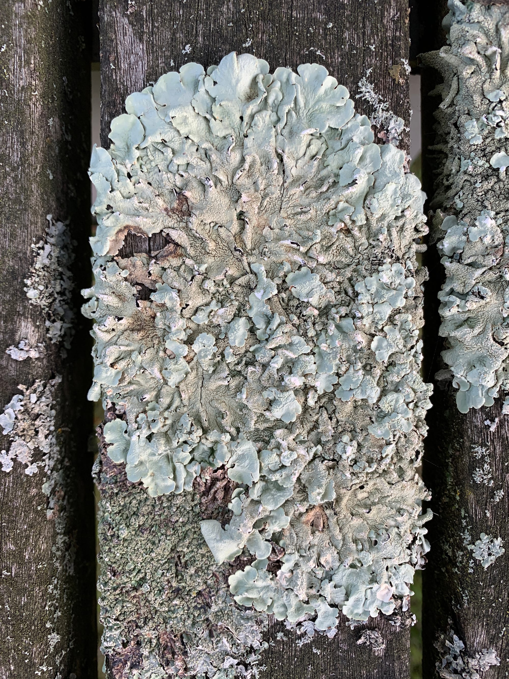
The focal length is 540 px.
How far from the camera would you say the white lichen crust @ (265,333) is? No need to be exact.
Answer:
15 centimetres
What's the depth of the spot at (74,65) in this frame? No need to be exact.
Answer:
19 centimetres
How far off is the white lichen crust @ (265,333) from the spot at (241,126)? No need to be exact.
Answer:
6 centimetres
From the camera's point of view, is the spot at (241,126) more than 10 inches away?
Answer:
no
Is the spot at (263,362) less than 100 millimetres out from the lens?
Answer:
no
